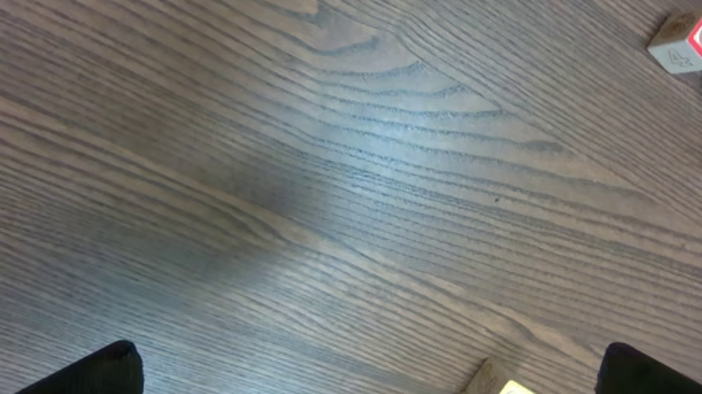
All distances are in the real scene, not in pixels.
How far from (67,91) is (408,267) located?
0.724 ft

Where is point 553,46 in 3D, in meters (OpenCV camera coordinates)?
(0.133, -0.099, 0.285)

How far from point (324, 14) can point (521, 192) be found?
6.77 inches

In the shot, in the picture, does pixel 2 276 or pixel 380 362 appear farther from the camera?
pixel 380 362

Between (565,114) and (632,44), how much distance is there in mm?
68

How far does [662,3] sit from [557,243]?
17.9 centimetres

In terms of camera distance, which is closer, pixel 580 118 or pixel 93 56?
pixel 93 56

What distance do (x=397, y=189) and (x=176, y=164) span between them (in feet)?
0.435

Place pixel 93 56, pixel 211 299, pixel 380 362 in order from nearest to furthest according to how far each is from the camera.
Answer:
1. pixel 93 56
2. pixel 211 299
3. pixel 380 362

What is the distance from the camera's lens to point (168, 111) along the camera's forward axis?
24.6 centimetres

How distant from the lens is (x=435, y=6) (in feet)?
0.873

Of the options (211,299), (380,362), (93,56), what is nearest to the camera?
(93,56)

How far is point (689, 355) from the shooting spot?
0.350 metres

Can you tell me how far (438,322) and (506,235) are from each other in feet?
0.252

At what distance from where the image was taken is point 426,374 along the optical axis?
0.994 ft

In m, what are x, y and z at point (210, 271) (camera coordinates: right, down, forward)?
(-0.085, 0.045, 0.263)

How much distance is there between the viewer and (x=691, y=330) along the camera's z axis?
346mm

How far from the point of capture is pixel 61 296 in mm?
249

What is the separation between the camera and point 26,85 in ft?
0.757

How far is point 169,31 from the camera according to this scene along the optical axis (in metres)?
0.240

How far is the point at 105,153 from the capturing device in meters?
0.243

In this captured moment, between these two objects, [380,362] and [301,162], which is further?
[380,362]

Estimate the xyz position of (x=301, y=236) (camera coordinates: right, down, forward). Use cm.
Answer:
(-3.1, 2.5, 27.1)
